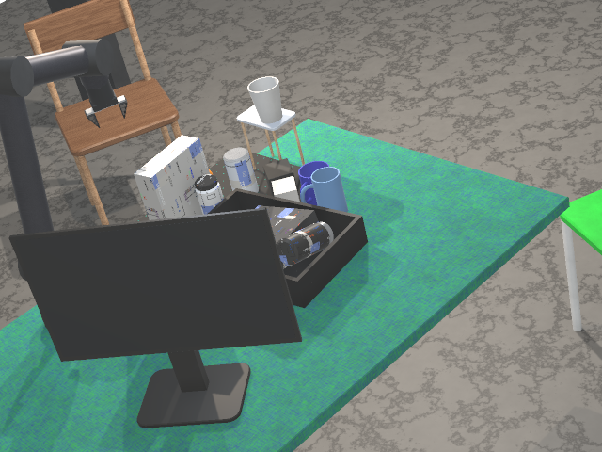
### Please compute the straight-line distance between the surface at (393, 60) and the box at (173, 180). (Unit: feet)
Roughly 9.5 feet in a straight line.

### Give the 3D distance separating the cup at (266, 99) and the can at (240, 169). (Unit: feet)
approx 0.6 feet

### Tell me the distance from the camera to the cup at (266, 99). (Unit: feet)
About 9.7 feet from the camera.

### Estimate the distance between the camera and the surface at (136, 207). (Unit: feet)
16.3 feet, roughly.

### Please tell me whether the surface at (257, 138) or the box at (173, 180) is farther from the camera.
The surface at (257, 138) lies farther out.

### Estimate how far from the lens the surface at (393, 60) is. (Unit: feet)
18.3 feet.

